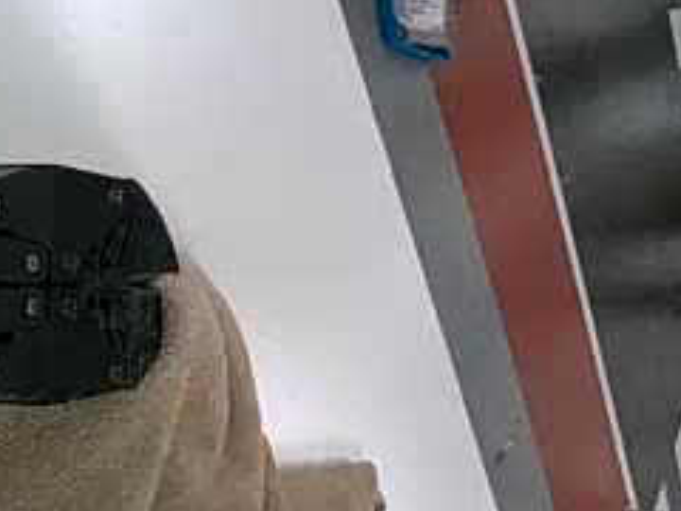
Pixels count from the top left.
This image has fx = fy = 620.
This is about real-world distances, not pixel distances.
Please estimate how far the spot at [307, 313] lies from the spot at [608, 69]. 405.5 centimetres
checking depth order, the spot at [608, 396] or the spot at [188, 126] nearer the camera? the spot at [188, 126]
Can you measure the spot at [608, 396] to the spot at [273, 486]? 324.4 centimetres
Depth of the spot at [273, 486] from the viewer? 38.0 centimetres
